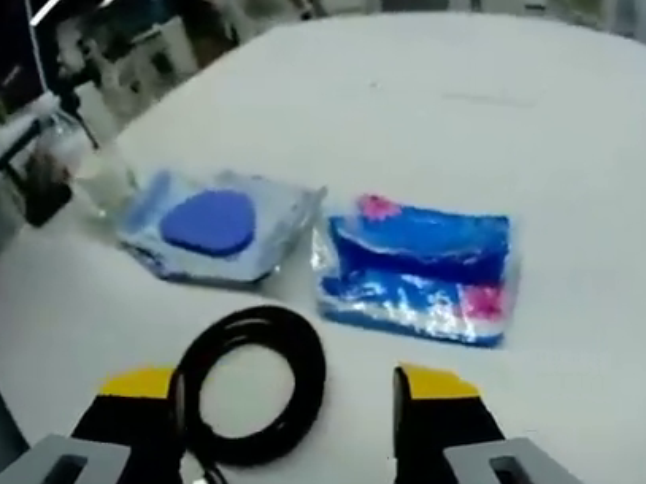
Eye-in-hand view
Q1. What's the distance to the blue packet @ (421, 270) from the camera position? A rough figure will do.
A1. Depth: 21 centimeters.

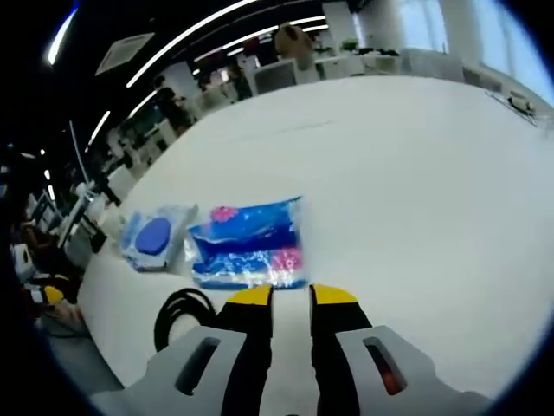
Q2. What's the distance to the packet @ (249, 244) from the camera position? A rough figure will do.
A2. Depth: 18 centimeters.

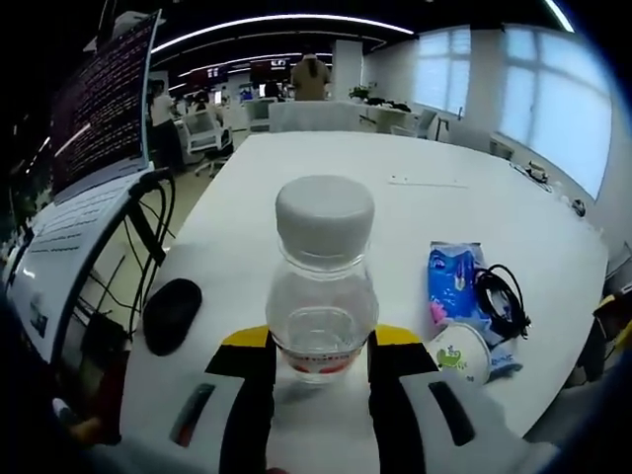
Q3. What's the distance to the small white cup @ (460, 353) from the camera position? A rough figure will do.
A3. Depth: 12 centimeters.

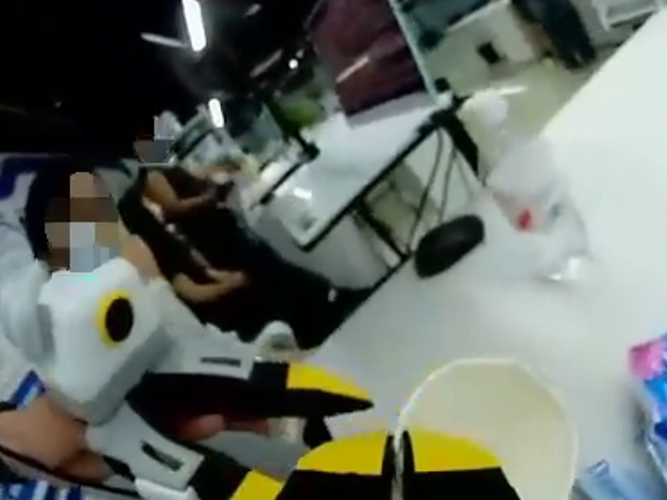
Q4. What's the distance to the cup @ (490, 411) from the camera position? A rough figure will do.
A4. Depth: 12 centimeters.

